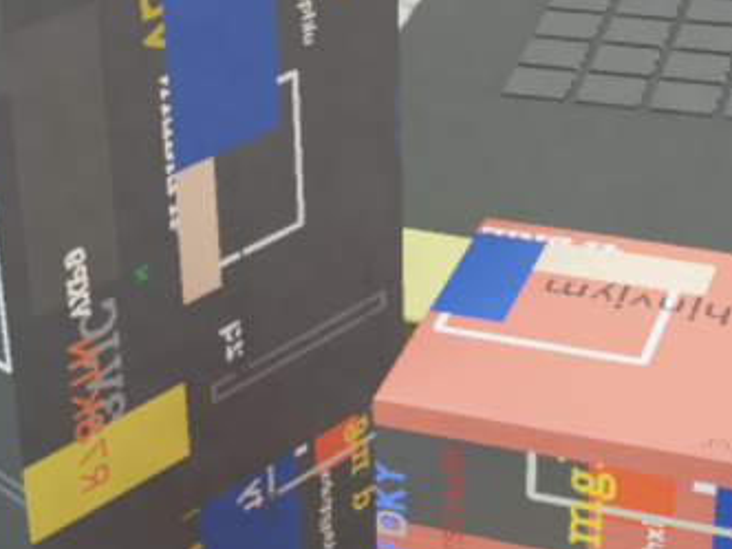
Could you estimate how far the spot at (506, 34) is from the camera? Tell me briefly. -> Measured from the camera, the spot at (506, 34) is 60.1 centimetres away.
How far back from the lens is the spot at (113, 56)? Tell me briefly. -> The spot at (113, 56) sits 32.4 centimetres from the camera.
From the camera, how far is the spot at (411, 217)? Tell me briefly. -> The spot at (411, 217) appears at a camera distance of 51.3 centimetres.
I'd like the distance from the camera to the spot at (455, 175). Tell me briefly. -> From the lens, the spot at (455, 175) is about 53.1 centimetres away.
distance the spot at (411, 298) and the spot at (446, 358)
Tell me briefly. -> The spot at (411, 298) and the spot at (446, 358) are 12.1 centimetres apart.
